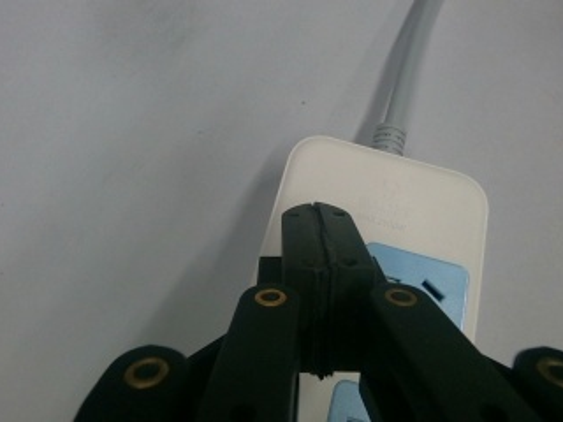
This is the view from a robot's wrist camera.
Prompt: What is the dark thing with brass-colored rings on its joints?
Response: A robotic gripper

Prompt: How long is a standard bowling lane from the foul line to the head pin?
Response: 60 feet (about 18.3 meters)

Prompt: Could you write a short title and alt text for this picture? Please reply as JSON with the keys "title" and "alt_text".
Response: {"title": "Gripper Over a Corded Device", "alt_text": "A black robotic gripper above a white, rounded device with light blue panels and a cord, on a pale surface."}

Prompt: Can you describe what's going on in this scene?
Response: A black gripper with brass-colored rings is positioned over a white, rounded device with light blue panels. A pale cord runs from the far end of the device, and everything rests on a plain, light gray surface.

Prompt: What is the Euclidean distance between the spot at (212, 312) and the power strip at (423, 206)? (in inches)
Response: around 3.3 inches

